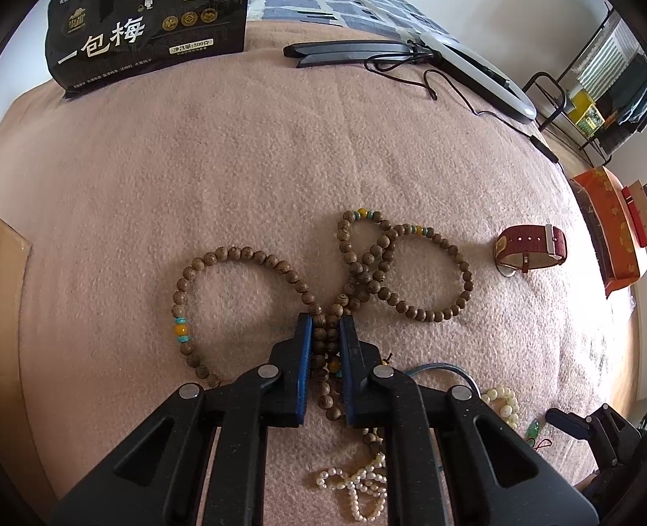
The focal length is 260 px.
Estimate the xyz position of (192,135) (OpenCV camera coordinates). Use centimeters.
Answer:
(-9.0, -8.7, 14.3)

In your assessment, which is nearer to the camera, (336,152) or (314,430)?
(314,430)

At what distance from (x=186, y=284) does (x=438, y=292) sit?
0.447 ft

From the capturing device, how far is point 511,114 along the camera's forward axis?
25.9 centimetres

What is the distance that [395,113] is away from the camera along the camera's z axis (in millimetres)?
190

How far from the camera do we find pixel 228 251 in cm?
12.1

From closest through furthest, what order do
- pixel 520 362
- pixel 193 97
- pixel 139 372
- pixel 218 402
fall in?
pixel 218 402 < pixel 139 372 < pixel 520 362 < pixel 193 97

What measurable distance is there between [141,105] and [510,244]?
0.980 ft

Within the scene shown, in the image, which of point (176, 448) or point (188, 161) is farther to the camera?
point (188, 161)

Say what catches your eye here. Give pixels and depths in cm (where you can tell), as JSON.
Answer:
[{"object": "pink blanket", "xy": [240, 161], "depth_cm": 14.2}, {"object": "cable", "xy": [427, 78]}, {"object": "metal rack", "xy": [559, 86]}, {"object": "orange box", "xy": [609, 229]}, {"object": "black package", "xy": [145, 33]}, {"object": "long brown wooden bead necklace", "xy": [247, 252]}]

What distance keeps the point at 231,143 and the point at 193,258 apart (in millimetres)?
80

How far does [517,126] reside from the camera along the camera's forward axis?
26.2 centimetres

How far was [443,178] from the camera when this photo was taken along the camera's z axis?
0.172 meters

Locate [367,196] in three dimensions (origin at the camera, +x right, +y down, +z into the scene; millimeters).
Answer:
(27, -40, 151)

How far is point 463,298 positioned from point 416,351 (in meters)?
0.046

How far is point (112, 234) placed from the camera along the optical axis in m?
0.111

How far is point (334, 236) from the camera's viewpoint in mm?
137

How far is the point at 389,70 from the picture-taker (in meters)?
0.220
